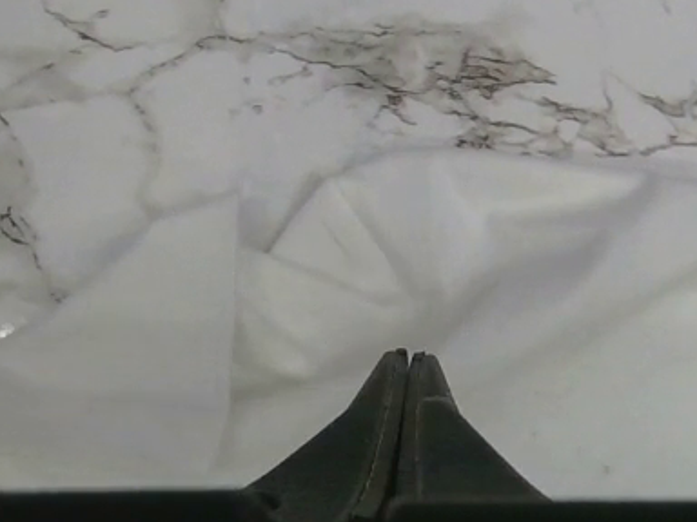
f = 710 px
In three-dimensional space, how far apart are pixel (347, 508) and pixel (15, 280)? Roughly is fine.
8 inches
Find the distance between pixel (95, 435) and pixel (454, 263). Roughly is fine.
My estimate is 5 inches.
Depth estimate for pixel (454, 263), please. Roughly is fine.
Close to 10 inches.
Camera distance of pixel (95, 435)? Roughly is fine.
Its depth is about 10 inches.
